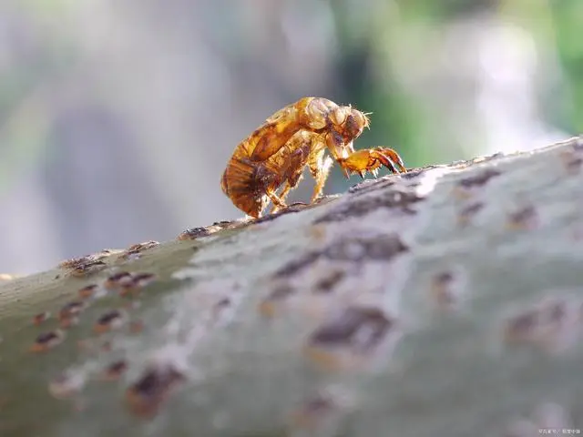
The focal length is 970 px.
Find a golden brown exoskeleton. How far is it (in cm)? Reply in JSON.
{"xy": [299, 152], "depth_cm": 17.6}
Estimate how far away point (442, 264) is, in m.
0.11
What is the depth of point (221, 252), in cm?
12.1
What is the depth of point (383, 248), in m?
0.11
